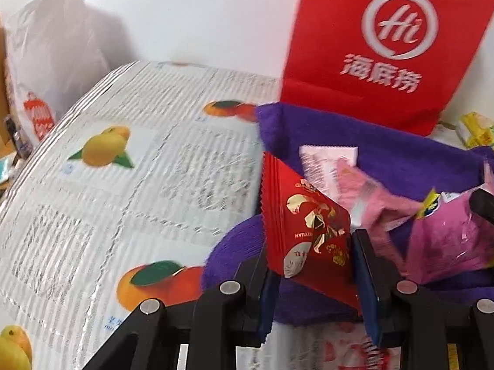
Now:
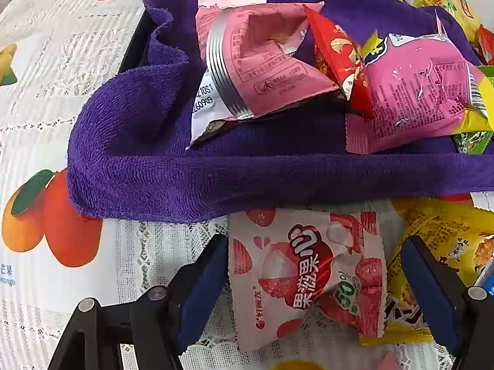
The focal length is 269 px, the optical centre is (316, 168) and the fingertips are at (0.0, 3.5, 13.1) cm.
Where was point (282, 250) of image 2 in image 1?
[356, 349]
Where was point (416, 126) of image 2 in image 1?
[458, 262]
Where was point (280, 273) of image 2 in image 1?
[352, 364]
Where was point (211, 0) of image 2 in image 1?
[311, 149]
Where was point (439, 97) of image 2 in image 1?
[476, 240]
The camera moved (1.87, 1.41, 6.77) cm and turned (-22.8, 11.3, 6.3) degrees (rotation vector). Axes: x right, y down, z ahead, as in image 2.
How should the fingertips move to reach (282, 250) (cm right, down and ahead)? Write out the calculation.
Same point in image 1: (356, 349)
Lens distortion: too large to triangulate
Depth by eye ≈ 11.8 cm
Right of the camera ≈ -1.6 cm
Down from the camera ≈ 3.8 cm
Offset = (right, down, depth) − fingertips = (-1.6, 3.8, 11.8) − (0.0, 3.5, 13.1) = (-1.6, 0.3, -1.3) cm
Would closing now pinch that exact spot? yes
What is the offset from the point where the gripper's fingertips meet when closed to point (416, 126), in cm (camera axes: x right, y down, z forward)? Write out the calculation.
Same point in image 1: (458, 262)
Lens distortion: too large to triangulate
Depth by eye ≈ 16.1 cm
Right of the camera ≈ 6.3 cm
Down from the camera ≈ -2.7 cm
Offset = (right, down, depth) − fingertips = (6.3, -2.7, 16.1) − (0.0, 3.5, 13.1) = (6.3, -6.2, 3.0) cm
Would closing now pinch that exact spot? no
